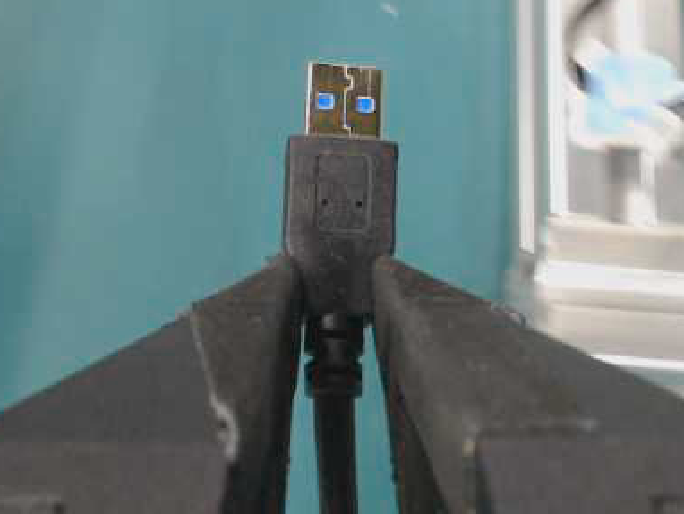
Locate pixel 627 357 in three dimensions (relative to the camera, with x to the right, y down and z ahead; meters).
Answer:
(0.054, 0.019, 0.221)

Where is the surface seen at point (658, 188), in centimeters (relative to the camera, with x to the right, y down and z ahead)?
(6.3, -1.4, 23.5)

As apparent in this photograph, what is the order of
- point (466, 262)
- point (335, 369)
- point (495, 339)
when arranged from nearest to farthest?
1. point (495, 339)
2. point (335, 369)
3. point (466, 262)

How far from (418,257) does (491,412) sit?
170 mm

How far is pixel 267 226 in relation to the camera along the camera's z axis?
0.833 feet

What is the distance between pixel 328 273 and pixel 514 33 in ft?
0.462

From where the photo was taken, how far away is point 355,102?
16.7cm

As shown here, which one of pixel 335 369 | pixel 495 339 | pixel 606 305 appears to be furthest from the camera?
pixel 606 305

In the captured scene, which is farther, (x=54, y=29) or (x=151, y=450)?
(x=54, y=29)

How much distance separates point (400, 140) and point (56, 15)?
0.085m

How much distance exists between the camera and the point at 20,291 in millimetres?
240

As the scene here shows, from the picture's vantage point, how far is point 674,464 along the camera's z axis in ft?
0.252

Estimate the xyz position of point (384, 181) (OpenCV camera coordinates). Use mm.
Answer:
(6, -10, 161)

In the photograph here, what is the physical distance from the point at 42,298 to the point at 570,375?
16.5 cm

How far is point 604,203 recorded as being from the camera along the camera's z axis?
0.232 m

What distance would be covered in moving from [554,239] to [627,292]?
0.018 metres

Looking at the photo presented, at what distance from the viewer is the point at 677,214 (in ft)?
0.769

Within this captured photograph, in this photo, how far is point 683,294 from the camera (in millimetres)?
229

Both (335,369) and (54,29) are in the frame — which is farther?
(54,29)

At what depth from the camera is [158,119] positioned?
10.28 inches

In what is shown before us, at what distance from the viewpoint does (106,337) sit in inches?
9.40

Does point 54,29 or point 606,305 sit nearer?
point 606,305

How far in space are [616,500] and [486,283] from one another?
0.182 metres
